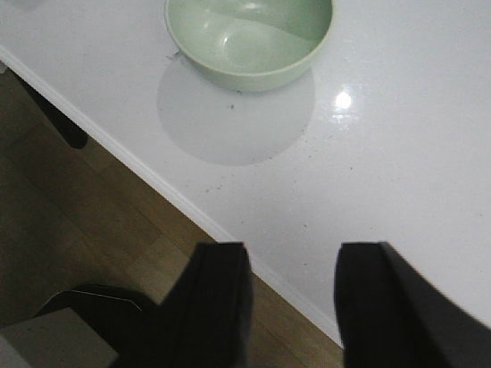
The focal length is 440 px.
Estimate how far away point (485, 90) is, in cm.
39.2
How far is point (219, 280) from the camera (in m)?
0.094
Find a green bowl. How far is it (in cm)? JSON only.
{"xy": [248, 15], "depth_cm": 40.6}
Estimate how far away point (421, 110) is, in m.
0.382
